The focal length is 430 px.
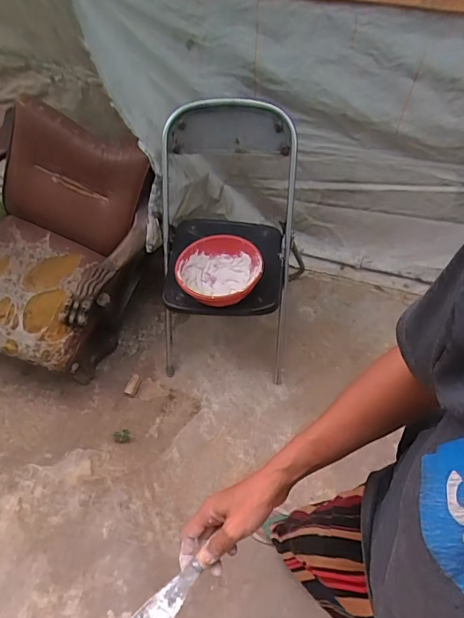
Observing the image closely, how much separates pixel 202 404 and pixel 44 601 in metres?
0.648

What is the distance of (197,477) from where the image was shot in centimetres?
127.3

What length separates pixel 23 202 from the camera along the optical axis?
4.487 ft

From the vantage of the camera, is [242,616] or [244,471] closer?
[242,616]

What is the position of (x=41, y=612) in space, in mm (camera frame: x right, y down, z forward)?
(-464, 740, 1041)

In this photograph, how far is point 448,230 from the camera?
1.569 metres

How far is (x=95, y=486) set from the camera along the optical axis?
4.073ft

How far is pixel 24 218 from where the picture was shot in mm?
1396

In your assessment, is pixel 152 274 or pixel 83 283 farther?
pixel 152 274

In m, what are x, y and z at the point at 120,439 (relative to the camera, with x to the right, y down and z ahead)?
(-0.342, 0.399, 1.305)

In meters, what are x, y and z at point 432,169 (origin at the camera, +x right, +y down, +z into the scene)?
(0.640, -0.445, 1.361)

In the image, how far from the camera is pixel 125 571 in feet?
3.649

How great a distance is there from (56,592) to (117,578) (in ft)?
0.486

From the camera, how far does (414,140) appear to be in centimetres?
129.2

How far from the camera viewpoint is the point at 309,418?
1391mm

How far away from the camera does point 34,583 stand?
1.086 metres

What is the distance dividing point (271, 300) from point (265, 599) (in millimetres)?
766

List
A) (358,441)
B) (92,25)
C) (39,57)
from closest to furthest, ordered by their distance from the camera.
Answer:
(358,441), (92,25), (39,57)

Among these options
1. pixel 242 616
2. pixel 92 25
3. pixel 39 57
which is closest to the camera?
pixel 242 616

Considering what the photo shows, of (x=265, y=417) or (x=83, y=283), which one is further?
(x=265, y=417)

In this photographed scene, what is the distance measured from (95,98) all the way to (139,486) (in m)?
1.208

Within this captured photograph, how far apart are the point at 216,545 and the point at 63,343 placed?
3.043 ft

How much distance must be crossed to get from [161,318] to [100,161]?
0.575 meters
